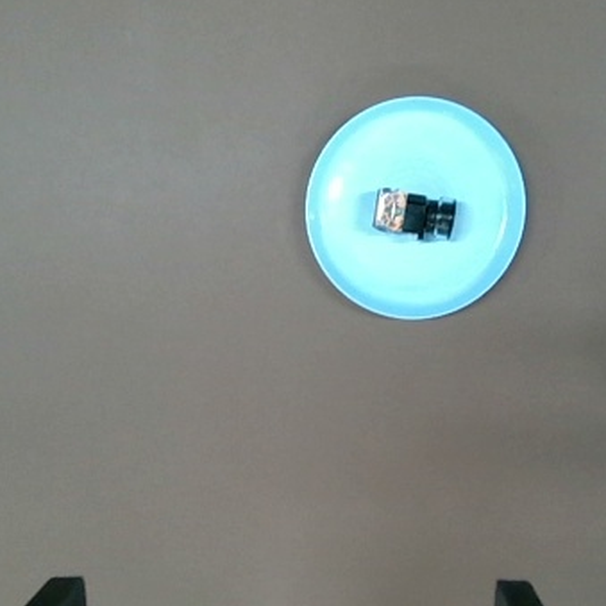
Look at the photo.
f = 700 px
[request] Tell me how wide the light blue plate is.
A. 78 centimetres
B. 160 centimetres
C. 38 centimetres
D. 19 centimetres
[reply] D.
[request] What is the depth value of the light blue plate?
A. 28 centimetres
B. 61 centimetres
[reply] B.
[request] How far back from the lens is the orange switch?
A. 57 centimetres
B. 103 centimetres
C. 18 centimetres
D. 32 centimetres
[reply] A.
